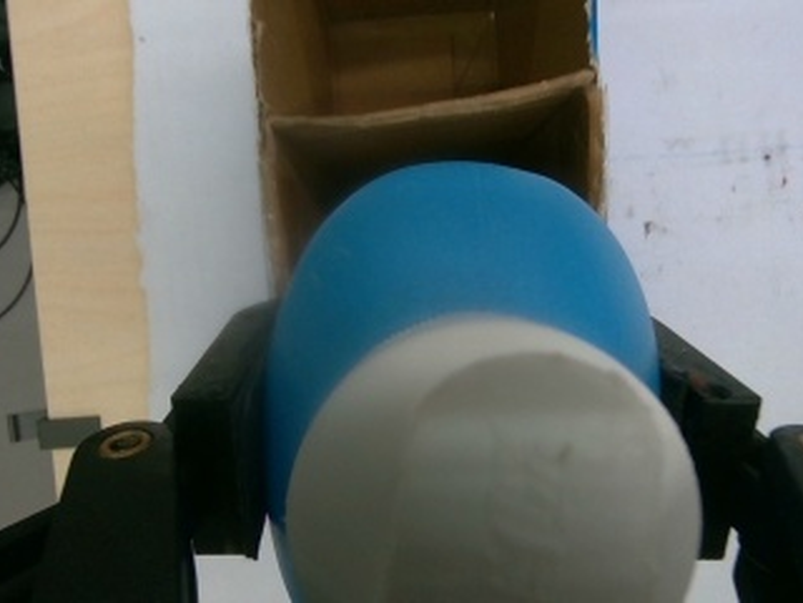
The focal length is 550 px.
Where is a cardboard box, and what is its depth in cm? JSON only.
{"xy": [405, 81], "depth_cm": 31.4}
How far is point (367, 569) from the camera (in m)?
0.053
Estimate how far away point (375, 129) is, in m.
0.168
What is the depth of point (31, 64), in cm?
35.3
